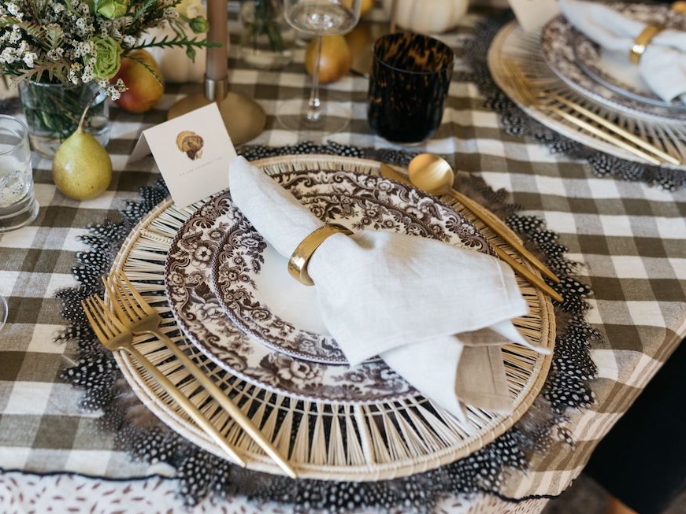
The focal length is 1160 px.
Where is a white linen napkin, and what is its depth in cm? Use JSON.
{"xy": [400, 298], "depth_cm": 83.2}
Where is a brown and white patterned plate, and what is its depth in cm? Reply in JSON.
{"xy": [276, 335], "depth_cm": 84.2}
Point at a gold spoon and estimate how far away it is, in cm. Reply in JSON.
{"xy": [442, 184], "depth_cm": 104.7}
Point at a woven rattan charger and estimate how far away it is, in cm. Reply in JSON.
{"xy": [305, 420], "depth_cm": 82.1}
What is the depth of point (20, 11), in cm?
90.7
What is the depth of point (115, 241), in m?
0.964
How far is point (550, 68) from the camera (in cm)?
124.4
